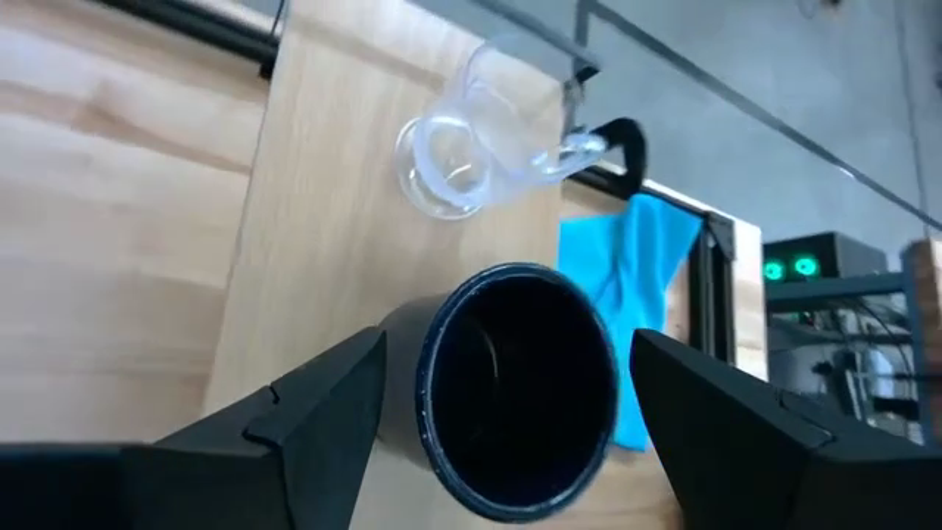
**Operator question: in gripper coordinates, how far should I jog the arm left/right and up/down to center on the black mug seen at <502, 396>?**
0.7cm to the right, 12.0cm down

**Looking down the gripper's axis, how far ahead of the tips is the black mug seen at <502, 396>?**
15.4cm

